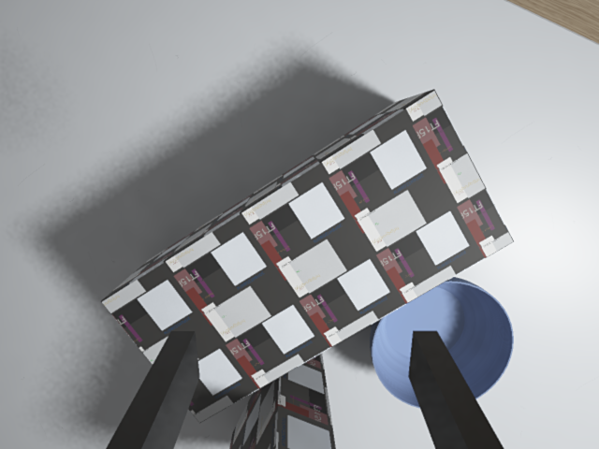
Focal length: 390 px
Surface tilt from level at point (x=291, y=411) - 90 deg
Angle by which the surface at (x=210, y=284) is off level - 0 deg
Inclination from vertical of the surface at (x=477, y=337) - 41 deg
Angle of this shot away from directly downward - 13 deg
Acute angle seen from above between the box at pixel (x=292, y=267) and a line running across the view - 32 deg
